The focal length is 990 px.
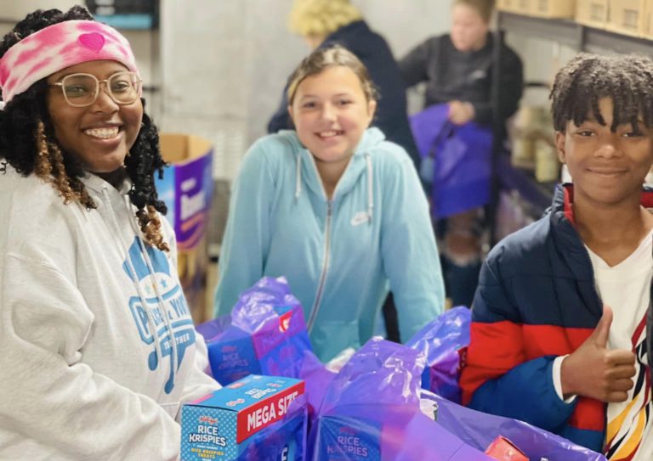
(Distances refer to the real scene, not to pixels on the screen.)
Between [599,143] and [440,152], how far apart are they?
10.2ft

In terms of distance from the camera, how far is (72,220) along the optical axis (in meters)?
1.90

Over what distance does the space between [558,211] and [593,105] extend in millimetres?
236

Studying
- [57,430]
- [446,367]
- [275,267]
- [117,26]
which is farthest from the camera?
[117,26]

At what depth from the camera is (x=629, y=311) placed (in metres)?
2.05

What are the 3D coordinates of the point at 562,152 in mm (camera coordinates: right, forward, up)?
(512, 2145, 170)

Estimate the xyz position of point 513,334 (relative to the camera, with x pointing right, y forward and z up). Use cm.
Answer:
(41, 215, -23)

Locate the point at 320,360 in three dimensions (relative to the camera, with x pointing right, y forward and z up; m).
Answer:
(-0.02, 3.03, -0.40)

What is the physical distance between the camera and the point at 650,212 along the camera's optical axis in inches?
83.2

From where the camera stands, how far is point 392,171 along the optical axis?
9.92 ft

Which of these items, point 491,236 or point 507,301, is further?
point 491,236

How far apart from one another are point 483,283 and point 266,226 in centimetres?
97

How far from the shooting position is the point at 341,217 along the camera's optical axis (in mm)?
2984

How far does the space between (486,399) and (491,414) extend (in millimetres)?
114

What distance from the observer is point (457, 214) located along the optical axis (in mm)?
5191

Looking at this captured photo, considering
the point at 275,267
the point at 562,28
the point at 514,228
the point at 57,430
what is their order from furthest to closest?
the point at 514,228
the point at 562,28
the point at 275,267
the point at 57,430

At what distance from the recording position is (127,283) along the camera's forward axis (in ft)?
6.50

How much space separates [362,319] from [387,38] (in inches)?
111

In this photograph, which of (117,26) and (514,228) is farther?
(117,26)

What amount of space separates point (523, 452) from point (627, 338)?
340 mm

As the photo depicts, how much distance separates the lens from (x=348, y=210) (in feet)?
9.79

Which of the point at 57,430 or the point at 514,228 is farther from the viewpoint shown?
the point at 514,228

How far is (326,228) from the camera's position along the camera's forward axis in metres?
3.00
